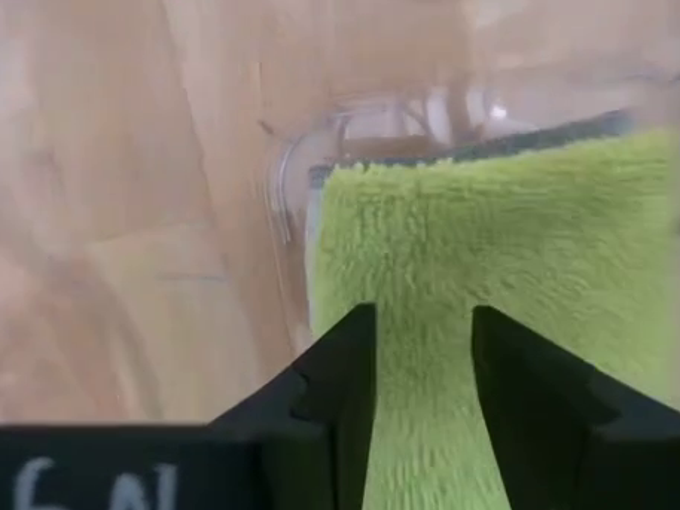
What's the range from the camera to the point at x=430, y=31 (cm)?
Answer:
About 15.1 centimetres from the camera.
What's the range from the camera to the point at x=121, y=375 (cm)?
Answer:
About 17.7 centimetres from the camera.
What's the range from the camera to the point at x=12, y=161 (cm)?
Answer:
About 16.8 centimetres from the camera.
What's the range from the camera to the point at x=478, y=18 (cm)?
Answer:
About 14.9 centimetres from the camera.
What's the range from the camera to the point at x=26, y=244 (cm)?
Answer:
About 17.2 centimetres from the camera.
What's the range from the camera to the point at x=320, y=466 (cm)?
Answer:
About 6.1 centimetres from the camera.
